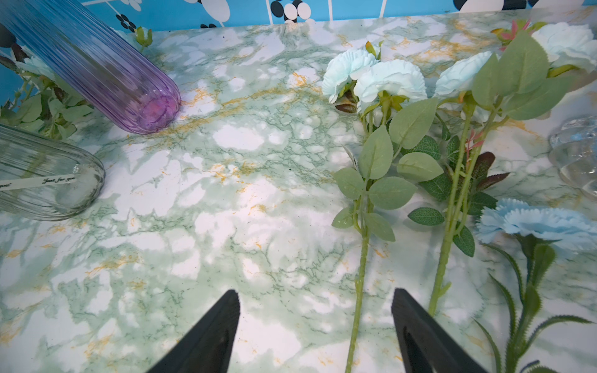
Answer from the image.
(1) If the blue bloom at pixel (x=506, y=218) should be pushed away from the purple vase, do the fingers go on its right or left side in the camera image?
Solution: left
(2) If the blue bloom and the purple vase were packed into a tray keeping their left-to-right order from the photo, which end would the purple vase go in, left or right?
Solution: left
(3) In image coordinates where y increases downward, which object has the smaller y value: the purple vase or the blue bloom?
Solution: the purple vase
